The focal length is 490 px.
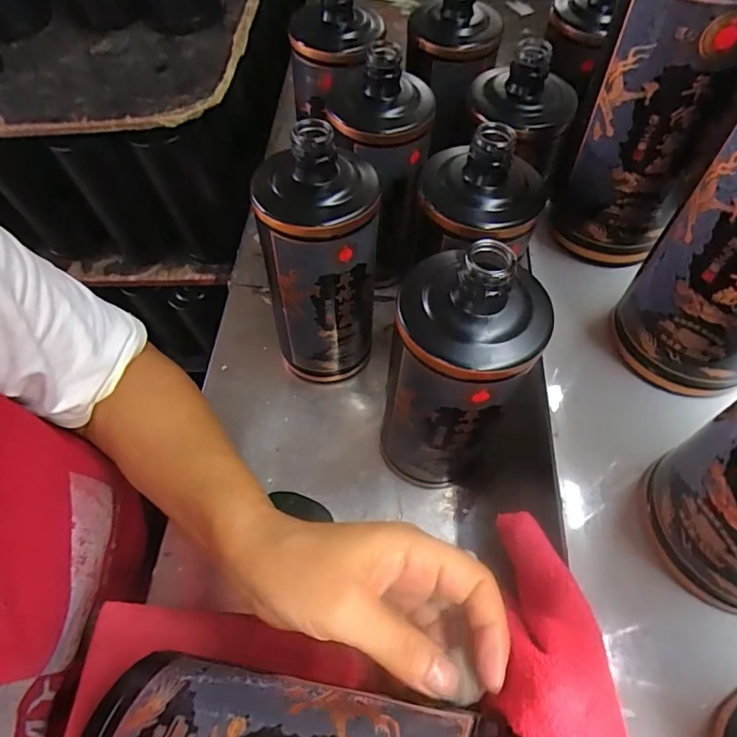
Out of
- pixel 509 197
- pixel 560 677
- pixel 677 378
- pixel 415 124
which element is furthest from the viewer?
pixel 415 124

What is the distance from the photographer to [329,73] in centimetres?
40.6

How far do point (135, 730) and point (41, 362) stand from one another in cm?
18.3

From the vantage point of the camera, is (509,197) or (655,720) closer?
(655,720)

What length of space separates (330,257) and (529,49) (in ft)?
0.662

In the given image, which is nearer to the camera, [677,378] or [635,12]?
[635,12]

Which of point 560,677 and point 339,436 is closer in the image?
point 560,677

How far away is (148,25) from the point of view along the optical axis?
51.6 cm

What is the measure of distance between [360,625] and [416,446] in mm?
135

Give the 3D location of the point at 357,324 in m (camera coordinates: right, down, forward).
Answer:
(-0.009, -0.033, 0.368)

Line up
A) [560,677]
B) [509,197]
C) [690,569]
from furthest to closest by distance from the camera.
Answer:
[509,197] → [690,569] → [560,677]

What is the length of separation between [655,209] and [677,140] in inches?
1.83

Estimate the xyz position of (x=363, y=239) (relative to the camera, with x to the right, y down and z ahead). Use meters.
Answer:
(-0.003, -0.082, 0.308)

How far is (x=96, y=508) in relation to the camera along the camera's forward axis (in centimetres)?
31.0

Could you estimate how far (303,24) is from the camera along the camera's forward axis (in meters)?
0.431

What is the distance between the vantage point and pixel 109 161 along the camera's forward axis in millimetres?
529

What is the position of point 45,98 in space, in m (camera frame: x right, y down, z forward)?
(-0.311, -0.260, 0.469)

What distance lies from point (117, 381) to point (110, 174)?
1.115 feet

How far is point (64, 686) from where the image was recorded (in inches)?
12.72

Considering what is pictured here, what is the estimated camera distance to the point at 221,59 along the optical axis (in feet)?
1.567

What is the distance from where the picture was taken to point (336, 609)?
19.6cm

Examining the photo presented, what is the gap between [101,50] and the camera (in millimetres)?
518

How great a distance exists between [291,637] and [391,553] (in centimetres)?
10.7
